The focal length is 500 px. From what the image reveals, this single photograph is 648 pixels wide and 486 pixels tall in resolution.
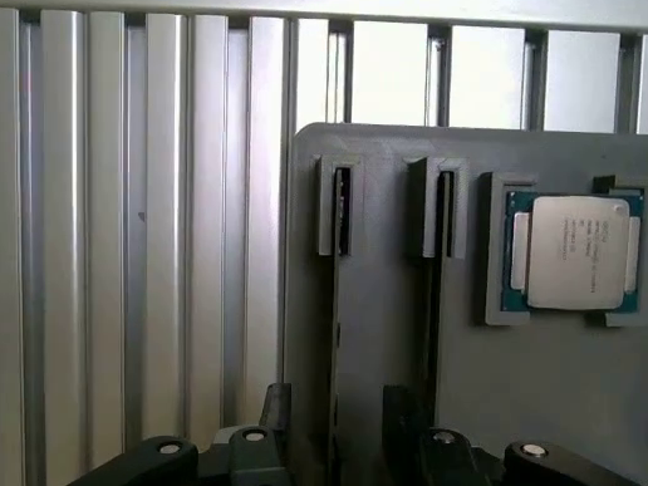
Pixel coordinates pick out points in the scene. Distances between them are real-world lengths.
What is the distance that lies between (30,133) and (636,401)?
10.51 inches

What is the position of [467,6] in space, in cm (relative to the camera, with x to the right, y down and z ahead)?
(5.7, -9.4, 20.2)

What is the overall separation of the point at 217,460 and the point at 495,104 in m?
0.170

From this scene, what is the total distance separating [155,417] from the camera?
0.636ft

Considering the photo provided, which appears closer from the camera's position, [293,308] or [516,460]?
[516,460]

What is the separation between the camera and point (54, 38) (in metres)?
0.187

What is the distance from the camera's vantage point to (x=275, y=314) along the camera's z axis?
0.197 meters

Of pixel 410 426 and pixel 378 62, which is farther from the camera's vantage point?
pixel 378 62

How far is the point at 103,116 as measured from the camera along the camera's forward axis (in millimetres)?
190

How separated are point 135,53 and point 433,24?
4.71 inches

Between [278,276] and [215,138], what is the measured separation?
6.0 cm

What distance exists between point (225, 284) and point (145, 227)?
3.9cm

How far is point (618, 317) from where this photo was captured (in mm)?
192

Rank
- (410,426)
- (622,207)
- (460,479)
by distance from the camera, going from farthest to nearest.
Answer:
(622,207)
(410,426)
(460,479)

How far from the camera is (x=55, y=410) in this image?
0.190m

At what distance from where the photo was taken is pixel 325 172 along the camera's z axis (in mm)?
169

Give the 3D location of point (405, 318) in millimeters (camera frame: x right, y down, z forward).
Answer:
(32, 30, 196)

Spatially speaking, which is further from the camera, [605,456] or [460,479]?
[605,456]

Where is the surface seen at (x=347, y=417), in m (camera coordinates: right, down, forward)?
(0.009, 0.069, 0.195)

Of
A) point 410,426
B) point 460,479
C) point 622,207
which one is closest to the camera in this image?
point 460,479

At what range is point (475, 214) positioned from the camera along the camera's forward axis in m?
0.195

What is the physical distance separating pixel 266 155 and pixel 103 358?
104mm

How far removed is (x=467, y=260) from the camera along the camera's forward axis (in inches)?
7.74
